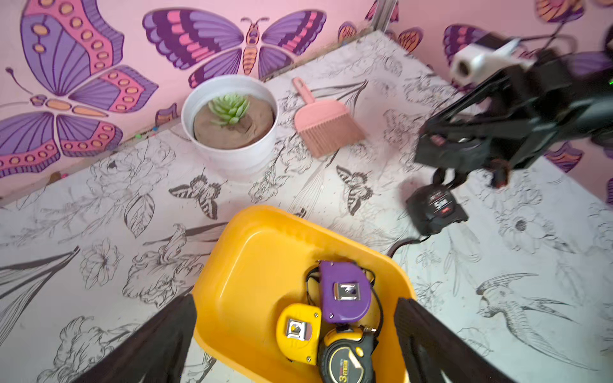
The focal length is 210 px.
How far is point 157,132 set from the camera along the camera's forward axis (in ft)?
1.357

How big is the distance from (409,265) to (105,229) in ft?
1.510

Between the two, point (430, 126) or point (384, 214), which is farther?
point (384, 214)

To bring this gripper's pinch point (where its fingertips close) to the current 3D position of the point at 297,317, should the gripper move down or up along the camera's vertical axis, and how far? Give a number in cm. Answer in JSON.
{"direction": "down", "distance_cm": 10.0}

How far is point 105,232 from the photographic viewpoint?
0.322 metres

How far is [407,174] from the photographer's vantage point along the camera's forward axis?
1.281ft

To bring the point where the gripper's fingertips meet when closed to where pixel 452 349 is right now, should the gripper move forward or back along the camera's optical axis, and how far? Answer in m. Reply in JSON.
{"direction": "back", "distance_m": 0.025}

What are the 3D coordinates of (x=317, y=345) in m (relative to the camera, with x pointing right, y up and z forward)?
(0.023, -0.176, 0.257)

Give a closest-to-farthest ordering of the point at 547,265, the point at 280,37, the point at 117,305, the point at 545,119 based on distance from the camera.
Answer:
the point at 545,119 < the point at 117,305 < the point at 547,265 < the point at 280,37

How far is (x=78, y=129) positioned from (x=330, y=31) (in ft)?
1.733

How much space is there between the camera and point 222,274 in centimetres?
29.4

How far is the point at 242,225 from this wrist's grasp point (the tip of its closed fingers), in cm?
21.1

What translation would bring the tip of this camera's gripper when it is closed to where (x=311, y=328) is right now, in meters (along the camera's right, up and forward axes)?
(0.016, -0.109, 0.165)

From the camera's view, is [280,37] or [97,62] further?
[280,37]

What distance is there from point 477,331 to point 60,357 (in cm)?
53.1

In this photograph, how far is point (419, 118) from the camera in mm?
449

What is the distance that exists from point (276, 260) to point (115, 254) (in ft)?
0.759

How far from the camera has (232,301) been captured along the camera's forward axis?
0.952 ft

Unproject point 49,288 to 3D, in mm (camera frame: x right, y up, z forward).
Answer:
(-334, -127, 288)

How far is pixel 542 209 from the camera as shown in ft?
1.223

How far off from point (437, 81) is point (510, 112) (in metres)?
0.377

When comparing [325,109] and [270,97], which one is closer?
[270,97]

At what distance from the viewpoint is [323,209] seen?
0.355 metres

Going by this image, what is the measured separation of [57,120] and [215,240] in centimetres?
28.7

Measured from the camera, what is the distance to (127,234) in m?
0.322

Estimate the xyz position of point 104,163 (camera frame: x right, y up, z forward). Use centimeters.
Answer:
(-33.1, 3.9, 36.7)

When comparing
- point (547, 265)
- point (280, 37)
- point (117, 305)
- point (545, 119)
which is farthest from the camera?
point (280, 37)
